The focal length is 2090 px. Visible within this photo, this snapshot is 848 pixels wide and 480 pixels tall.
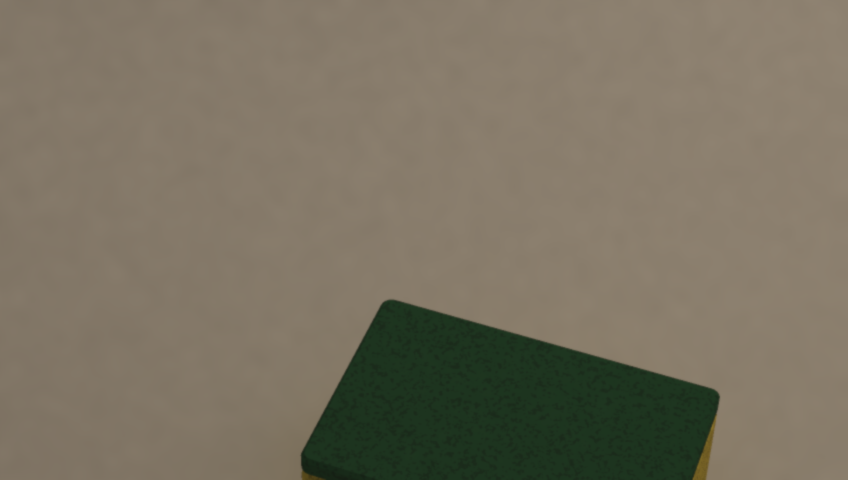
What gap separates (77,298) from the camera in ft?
2.00

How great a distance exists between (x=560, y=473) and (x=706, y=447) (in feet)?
0.14

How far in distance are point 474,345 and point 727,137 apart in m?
0.15

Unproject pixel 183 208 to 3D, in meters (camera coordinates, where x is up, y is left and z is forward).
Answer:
(0.010, 0.074, 0.638)

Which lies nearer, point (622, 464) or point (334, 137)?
point (622, 464)

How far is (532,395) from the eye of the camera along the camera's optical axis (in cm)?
53.6

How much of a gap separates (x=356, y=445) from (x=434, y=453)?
0.065 ft

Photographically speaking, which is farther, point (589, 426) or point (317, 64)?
point (317, 64)

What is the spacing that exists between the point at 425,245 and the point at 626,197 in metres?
0.07

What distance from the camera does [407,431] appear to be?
52.7 centimetres

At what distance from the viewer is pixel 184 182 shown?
64.6 centimetres

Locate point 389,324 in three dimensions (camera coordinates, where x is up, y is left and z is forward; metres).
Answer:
(-0.022, 0.009, 0.553)

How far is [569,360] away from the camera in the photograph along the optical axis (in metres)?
0.55

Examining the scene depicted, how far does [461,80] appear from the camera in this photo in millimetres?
683

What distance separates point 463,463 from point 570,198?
0.478 feet

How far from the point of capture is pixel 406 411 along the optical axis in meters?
0.53

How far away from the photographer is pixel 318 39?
0.70m

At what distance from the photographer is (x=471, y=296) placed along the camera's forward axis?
613 millimetres

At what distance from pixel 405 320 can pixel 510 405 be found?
0.04m

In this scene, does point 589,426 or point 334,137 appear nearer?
point 589,426

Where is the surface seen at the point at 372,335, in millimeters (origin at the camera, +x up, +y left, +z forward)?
(-25, 14, 550)
